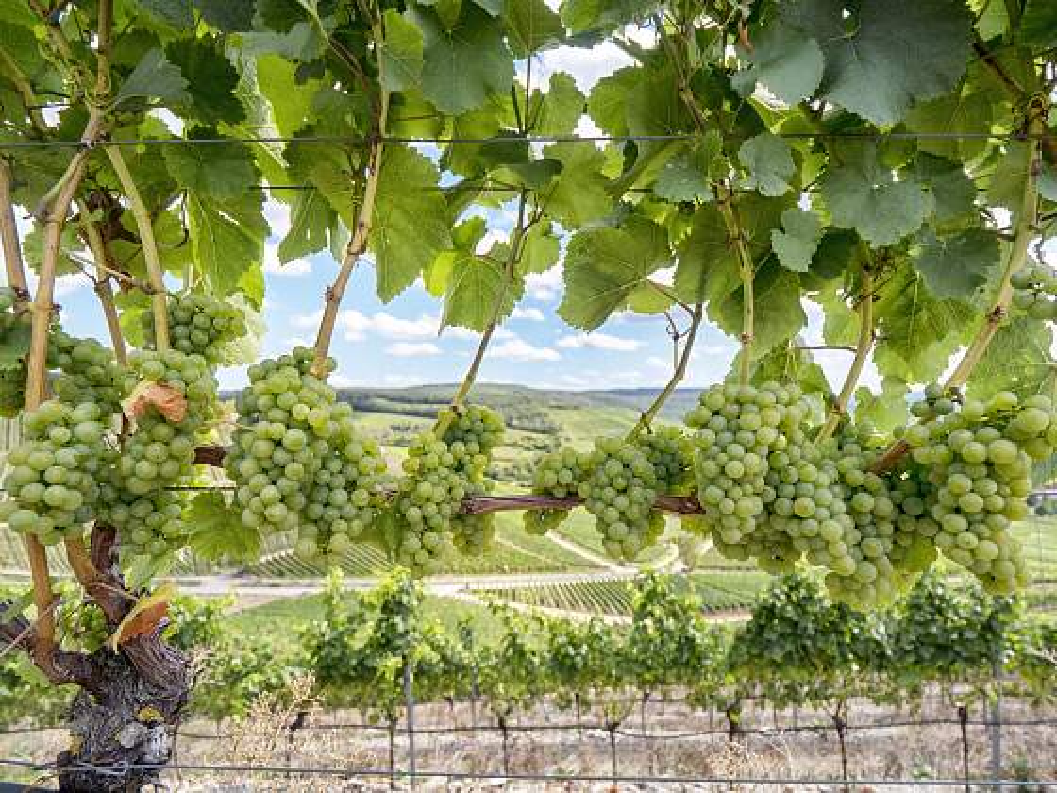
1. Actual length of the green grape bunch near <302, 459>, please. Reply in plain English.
Estimated 15.4 centimetres.
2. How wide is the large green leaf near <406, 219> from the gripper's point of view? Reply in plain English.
Roughly 6.5 centimetres.
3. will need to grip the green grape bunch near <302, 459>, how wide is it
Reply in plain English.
That'd be about 10.2 centimetres.
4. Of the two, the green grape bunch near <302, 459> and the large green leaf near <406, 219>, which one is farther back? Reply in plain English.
The large green leaf, it's more distant.
